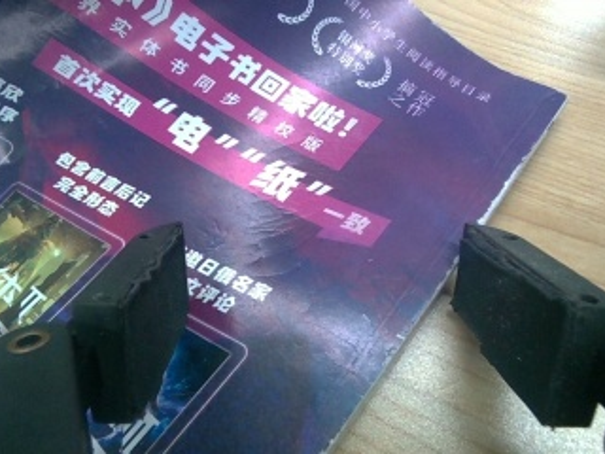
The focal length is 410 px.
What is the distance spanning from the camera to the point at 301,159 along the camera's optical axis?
0.123 m

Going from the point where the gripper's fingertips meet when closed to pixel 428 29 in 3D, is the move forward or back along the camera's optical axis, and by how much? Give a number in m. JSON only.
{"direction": "forward", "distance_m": 0.032}

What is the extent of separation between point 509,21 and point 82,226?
172 millimetres

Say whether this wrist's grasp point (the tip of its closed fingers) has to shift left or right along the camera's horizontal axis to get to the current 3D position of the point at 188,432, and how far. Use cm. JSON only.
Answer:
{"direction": "left", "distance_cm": 2.8}

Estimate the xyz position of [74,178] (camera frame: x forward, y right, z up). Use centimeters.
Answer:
(12.2, -7.0, 1.5)

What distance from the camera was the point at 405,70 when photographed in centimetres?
13.7

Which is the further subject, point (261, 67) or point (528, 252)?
point (261, 67)

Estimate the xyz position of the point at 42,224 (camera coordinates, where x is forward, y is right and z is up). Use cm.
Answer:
(11.6, -7.6, 0.1)

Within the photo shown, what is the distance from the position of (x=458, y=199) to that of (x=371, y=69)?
0.183 ft

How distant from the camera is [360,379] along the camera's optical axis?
8.9cm

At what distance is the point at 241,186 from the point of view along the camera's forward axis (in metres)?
0.119

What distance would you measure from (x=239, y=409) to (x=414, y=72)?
115mm

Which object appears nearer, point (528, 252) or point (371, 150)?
point (528, 252)

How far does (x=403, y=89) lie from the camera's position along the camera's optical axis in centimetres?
13.4

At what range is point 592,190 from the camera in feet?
0.393

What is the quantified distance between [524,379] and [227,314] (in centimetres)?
6.2

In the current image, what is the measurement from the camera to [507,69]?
14.9 cm

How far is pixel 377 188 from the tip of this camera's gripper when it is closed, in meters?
0.024

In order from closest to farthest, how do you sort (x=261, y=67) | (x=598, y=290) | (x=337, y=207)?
(x=598, y=290), (x=337, y=207), (x=261, y=67)

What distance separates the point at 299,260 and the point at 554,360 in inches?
2.29

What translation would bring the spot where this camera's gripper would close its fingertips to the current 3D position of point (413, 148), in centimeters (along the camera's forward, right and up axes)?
(0.9, 2.8, 2.9)

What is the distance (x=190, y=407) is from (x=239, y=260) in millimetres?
37

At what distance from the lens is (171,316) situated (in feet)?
0.256

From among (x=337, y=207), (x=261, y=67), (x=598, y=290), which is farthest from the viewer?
(x=261, y=67)

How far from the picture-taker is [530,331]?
6.8cm

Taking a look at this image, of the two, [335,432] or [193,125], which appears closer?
[335,432]

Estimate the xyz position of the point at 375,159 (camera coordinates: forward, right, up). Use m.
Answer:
(0.120, 0.021, 0.020)
